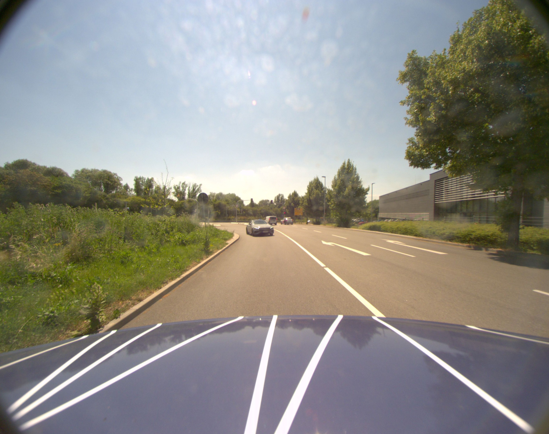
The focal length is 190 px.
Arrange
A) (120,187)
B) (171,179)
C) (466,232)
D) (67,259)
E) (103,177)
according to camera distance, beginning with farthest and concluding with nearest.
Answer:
(120,187) → (103,177) → (466,232) → (171,179) → (67,259)

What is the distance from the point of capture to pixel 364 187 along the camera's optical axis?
2590 cm

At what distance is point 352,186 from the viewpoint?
76.8 feet

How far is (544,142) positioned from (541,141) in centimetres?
42

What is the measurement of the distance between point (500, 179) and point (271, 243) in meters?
11.0

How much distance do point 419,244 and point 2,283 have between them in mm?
14488

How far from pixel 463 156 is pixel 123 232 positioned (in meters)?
16.4

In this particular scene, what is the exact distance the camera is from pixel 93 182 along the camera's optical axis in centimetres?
5640

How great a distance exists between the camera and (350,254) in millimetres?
8071

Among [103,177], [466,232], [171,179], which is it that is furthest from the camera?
[103,177]

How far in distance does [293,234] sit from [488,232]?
1301cm

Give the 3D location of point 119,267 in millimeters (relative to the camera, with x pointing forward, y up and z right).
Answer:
(5321, -1328, -4295)

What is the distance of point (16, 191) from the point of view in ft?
122

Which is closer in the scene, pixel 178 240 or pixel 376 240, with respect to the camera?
pixel 178 240

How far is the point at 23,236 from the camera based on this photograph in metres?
6.30

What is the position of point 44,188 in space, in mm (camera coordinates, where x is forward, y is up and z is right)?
(41432, 6507, -49682)

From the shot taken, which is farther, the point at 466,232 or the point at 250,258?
the point at 466,232

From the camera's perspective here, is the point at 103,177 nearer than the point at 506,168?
No

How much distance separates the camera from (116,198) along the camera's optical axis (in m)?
49.3

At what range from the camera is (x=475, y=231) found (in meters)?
12.6

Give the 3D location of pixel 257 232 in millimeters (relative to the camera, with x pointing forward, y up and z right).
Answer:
(16221, -1153, -1502)

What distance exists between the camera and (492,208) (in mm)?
7917

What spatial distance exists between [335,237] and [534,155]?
32.5 feet
